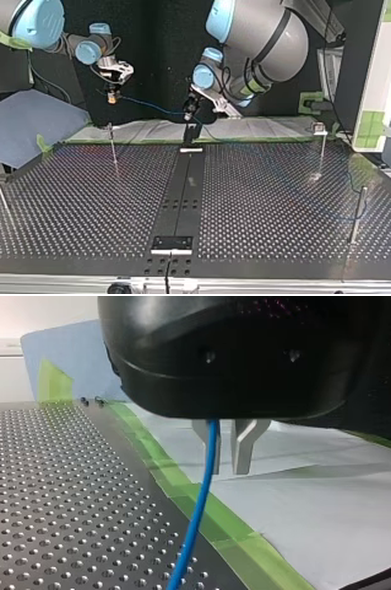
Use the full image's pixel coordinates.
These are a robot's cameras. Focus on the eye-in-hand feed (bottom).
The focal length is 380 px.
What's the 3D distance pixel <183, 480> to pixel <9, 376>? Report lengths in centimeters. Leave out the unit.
87.6
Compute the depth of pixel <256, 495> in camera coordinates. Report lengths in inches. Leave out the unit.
17.6
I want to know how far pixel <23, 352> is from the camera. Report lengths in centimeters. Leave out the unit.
110.0
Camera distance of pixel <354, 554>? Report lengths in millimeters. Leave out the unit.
348
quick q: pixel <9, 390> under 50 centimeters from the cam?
no
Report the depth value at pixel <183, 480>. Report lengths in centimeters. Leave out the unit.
47.1
